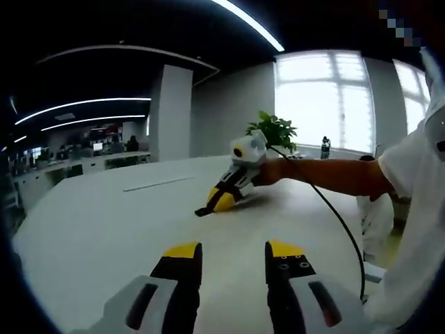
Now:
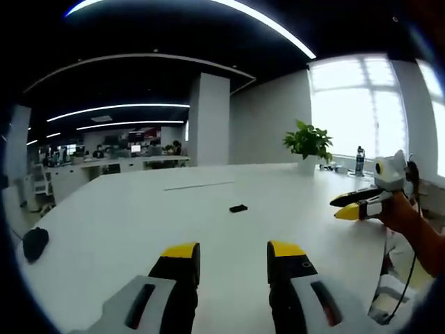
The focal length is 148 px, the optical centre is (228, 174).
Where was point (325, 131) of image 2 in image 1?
[289, 121]
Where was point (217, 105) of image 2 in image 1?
[179, 97]
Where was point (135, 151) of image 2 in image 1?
[98, 149]
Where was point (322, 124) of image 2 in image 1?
[285, 114]
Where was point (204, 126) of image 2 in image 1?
[166, 120]
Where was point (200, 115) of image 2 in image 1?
[161, 108]
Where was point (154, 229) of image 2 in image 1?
[118, 240]
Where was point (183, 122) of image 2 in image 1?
[145, 116]
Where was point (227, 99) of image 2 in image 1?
[189, 92]
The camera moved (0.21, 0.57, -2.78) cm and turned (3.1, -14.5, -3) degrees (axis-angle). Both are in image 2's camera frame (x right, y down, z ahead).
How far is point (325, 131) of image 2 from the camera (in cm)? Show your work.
Match in image 1: (289, 121)
Lens distortion: too large to triangulate
Depth by eye ≈ 79.5 cm
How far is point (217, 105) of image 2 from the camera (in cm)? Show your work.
Match in image 1: (179, 97)
Lens distortion: too large to triangulate
Depth by eye ≈ 314.8 cm
